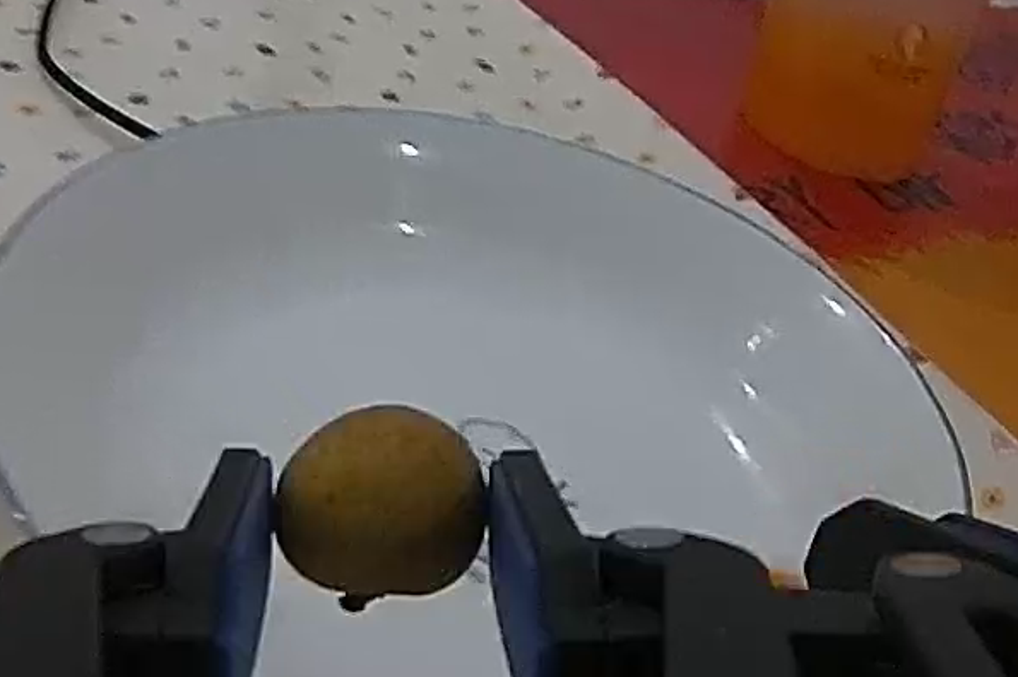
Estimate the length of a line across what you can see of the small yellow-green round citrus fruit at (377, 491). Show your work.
Physical size: about 2.2 cm
Edge pixels: (363, 407), (395, 596)
Apparent size = sqrt((395 - 363)^2 + (596 - 407)^2) = 192 px
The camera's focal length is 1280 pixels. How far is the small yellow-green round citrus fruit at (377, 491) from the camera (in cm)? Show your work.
Distance = focal length * physical size / apparent size = 1280 * 2.2 / 192 = 14.7 cm
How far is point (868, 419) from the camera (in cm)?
27.3
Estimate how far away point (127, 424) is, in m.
0.253
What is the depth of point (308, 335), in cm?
29.9
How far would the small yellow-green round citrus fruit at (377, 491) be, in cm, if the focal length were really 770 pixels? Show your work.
Distance = focal length * physical size / apparent size = 770 * 2.2 / 192 = 8.8 cm
